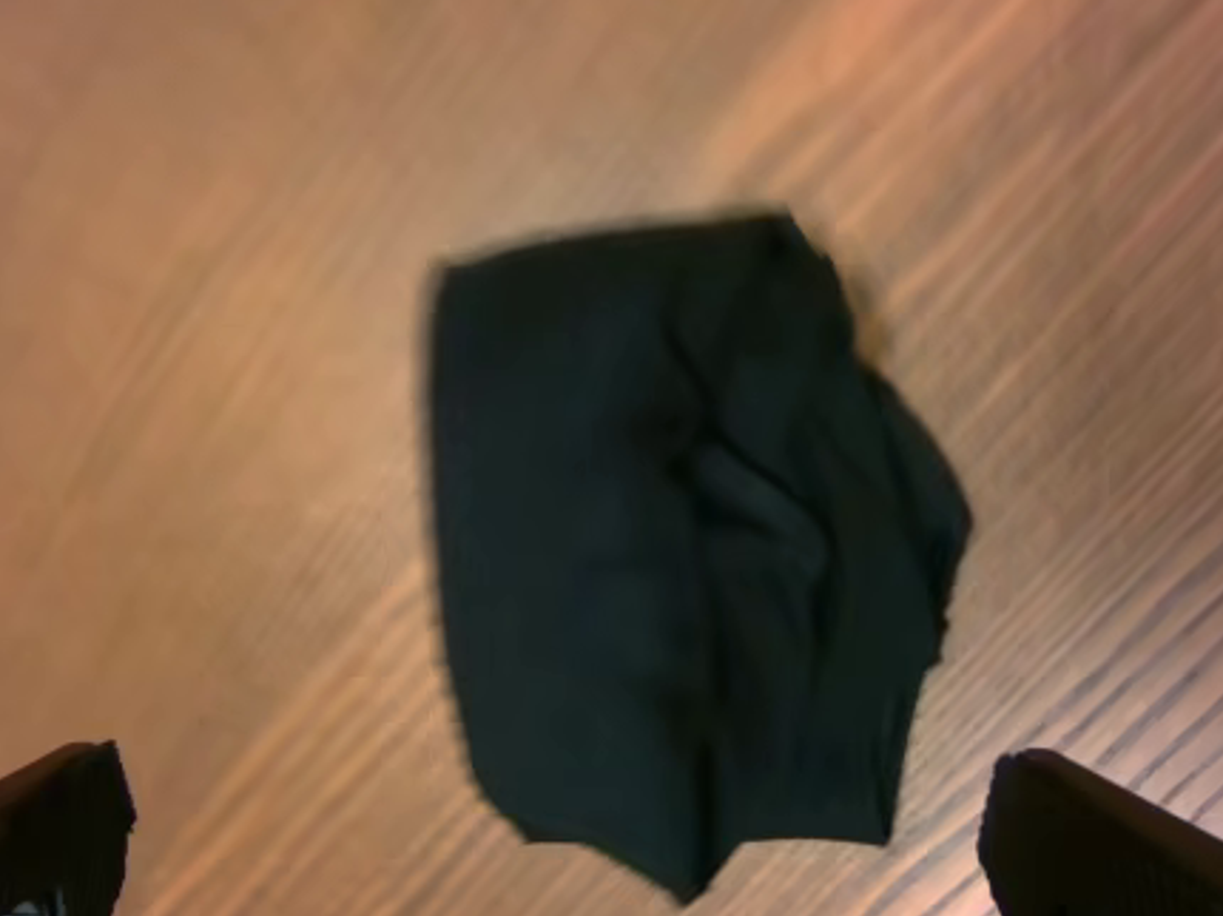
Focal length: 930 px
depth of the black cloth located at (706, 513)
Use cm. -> The camera is 26.3 centimeters from the black cloth located at (706, 513).
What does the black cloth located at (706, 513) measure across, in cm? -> I'd put it at 15.3 centimeters.
